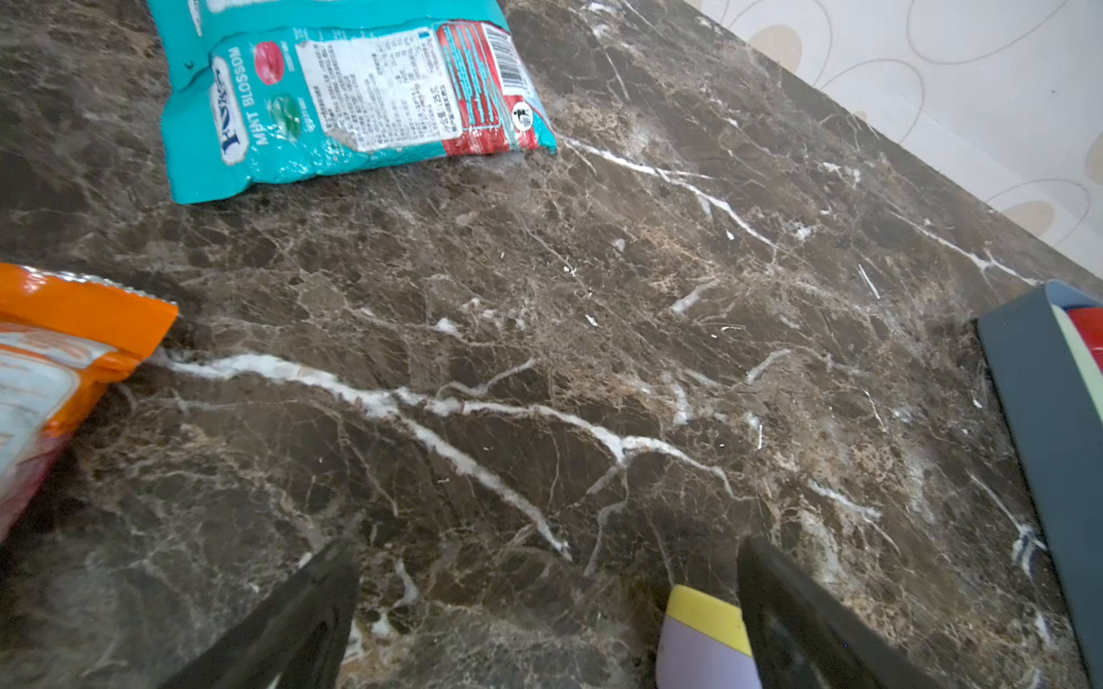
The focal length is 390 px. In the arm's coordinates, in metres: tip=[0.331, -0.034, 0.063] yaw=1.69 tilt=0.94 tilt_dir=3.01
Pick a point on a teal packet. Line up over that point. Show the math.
Teal packet: pixel (304, 99)
Spot straight below the gripper: (500, 552)
Error right in the picture ≈ -0.094 m
Error up in the picture ≈ 0.158 m
Picture right, in the arm's axes = (cos(yaw), sin(yaw)) = (cos(1.69), sin(1.69)) = (-0.119, 0.993)
Picture up, in the arm's axes = (-sin(yaw), cos(yaw)) = (-0.993, -0.119)
Move = error right · picture right + error up · picture up = -0.094 · (-0.119, 0.993) + 0.158 · (-0.993, -0.119) = (-0.146, -0.112) m
Goal = tip + move = (0.331, -0.034) + (-0.146, -0.112) = (0.185, -0.146) m
Length of the move = √((-0.146)² + (-0.112)²) = 0.184 m
Lined up already (within 0.02 m)? 0.184 ≥ 0.02, so no
